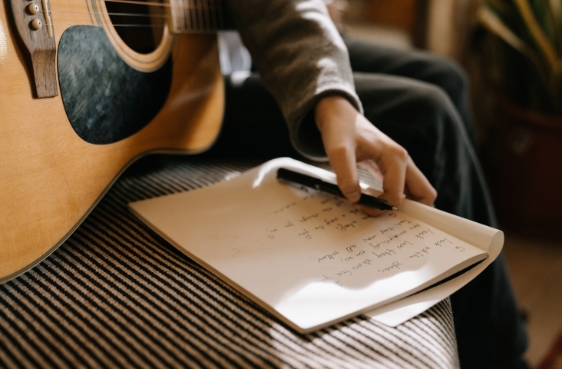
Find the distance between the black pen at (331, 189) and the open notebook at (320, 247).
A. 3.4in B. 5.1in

A.

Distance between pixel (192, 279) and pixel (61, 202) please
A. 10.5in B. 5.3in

B.

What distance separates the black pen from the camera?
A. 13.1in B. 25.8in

B.

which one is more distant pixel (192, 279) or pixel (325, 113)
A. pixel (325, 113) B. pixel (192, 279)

A.

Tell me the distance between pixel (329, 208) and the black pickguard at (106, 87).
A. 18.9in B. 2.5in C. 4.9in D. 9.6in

D.

